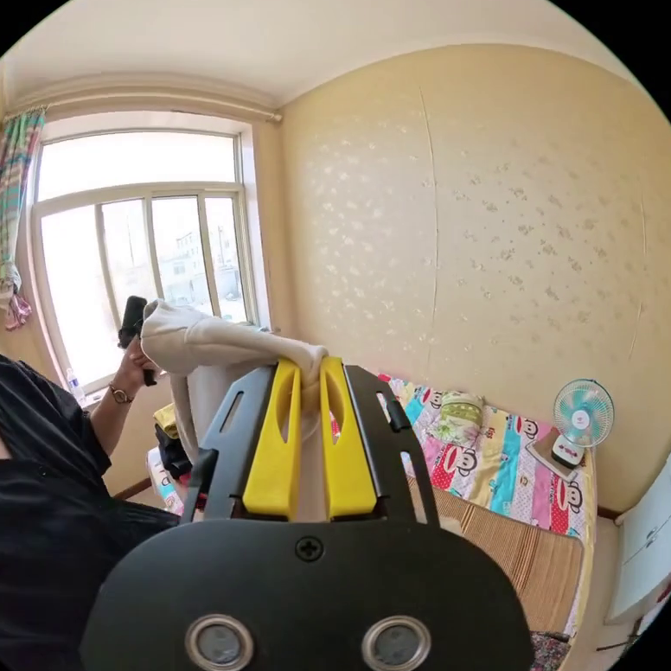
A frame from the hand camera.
<question>closest to cam between the spot at (262, 293) and the spot at (451, 444)?</question>
<answer>spot at (451, 444)</answer>
<question>How far away does the spot at (107, 244) sit from the point where this was shot (m)?</question>
<answer>1.1</answer>
<question>Depth of the spot at (441, 160) from the viewer (m)?</question>
<answer>1.2</answer>
<question>Which is more close to camera, the spot at (490, 503) or the spot at (404, 186)?</question>
<answer>spot at (490, 503)</answer>
<question>How far into the scene is the spot at (494, 403), counting from the camera (m)?</question>
<answer>1.4</answer>
<question>I'd like to know the distance between the spot at (451, 444) and the spot at (494, 403). (Unit: m)</question>
<answer>0.5</answer>
<question>Give an estimate of the distance between the spot at (490, 503) and the spot at (441, 160). (Unit: m)</question>
<answer>1.9</answer>
